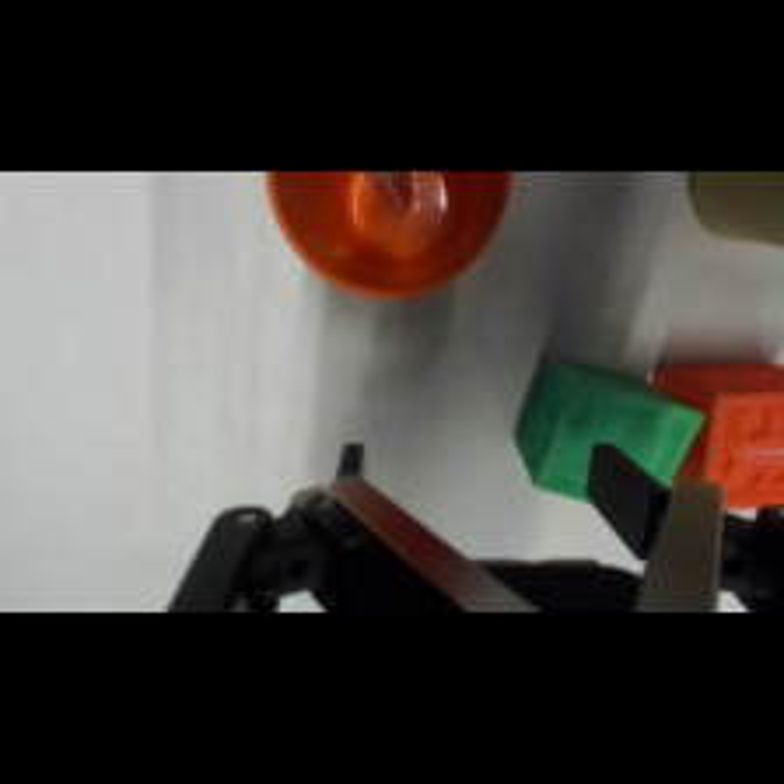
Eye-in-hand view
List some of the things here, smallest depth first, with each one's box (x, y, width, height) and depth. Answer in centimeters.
red block: [654, 364, 130, 144], 18.1 cm
green block: [518, 357, 186, 143], 18.4 cm
orange bowl: [266, 172, 245, 126], 19.4 cm

